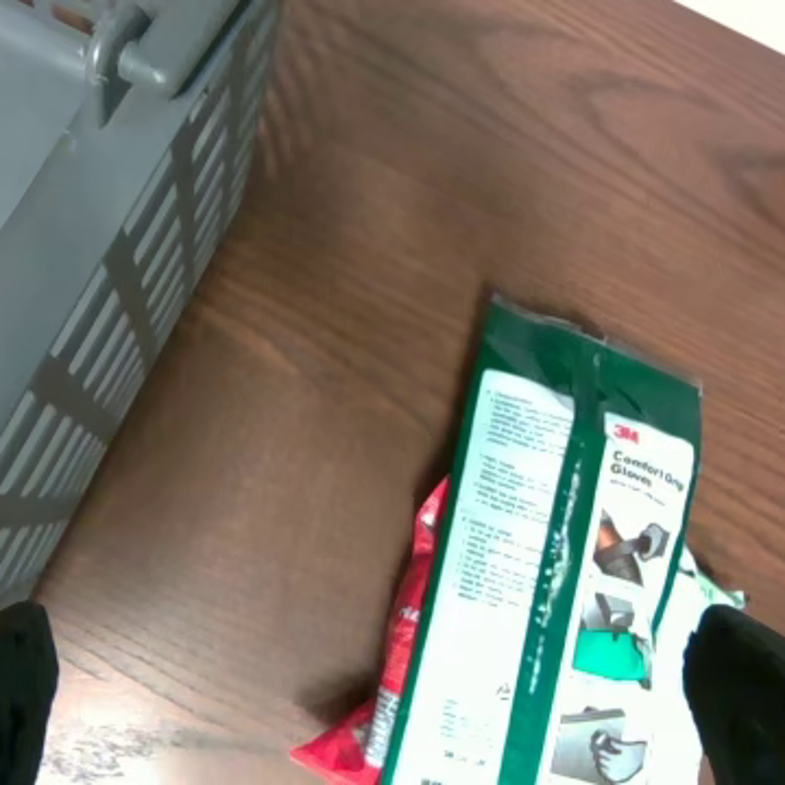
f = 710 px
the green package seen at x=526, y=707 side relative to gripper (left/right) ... right
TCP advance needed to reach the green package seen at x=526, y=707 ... 162 millimeters
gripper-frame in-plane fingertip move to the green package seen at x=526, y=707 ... right: 76 millimeters / down: 205 millimeters
